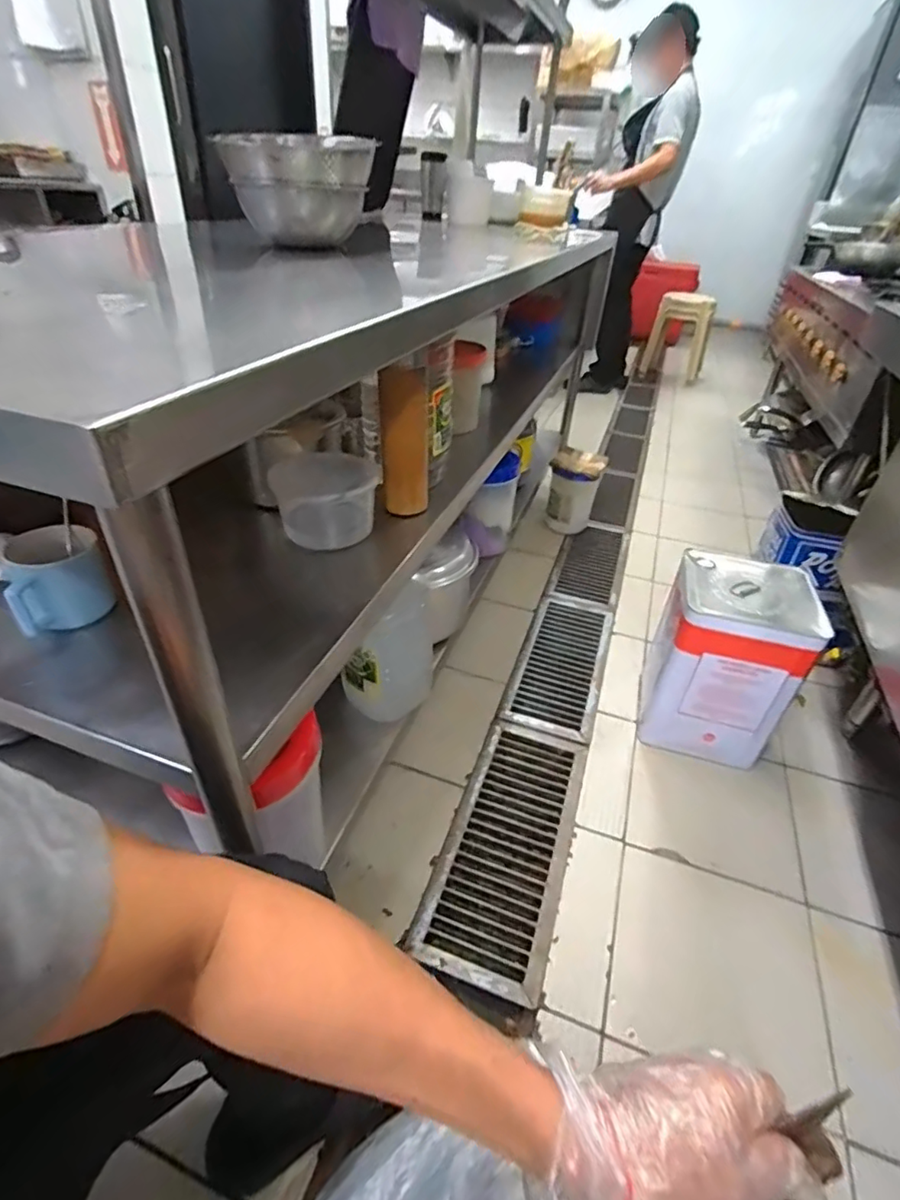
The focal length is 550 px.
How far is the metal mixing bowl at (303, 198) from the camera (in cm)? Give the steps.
Opposite edges: (209, 142), (376, 143)
Physical span ≈ 24.8 cm
Span in the image = √((376 - 209)² + (143 - 142)²) = 167 px
Distance from the camera = focal length × physical span / span in the image = 550 × 24.8 / 167 = 81.7 cm
